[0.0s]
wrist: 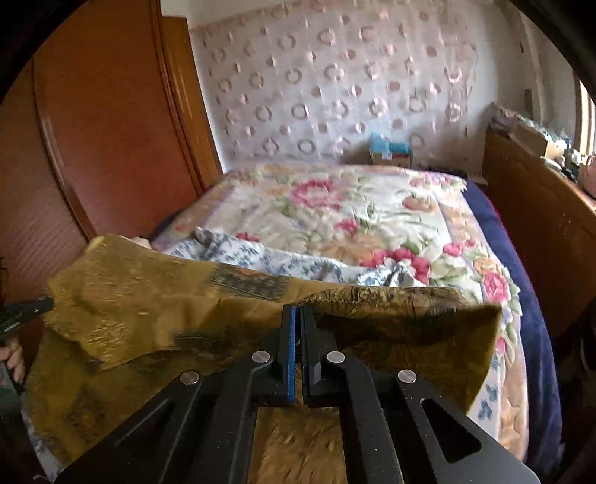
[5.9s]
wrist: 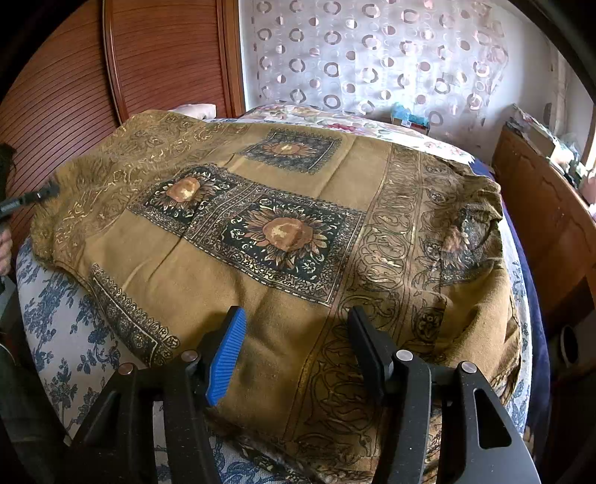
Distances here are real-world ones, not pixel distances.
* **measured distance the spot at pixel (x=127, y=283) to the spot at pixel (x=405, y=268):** 0.2 meters
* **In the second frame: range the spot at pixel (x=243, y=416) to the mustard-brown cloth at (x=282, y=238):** 0.1 meters
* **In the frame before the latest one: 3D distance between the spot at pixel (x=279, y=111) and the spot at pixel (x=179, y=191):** 1.1 meters
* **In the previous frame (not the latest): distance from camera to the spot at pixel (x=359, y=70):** 1.3 meters
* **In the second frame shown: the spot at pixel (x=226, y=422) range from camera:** 0.1 meters
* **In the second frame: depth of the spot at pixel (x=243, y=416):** 0.1 meters
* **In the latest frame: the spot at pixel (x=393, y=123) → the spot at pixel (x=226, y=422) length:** 1.9 meters
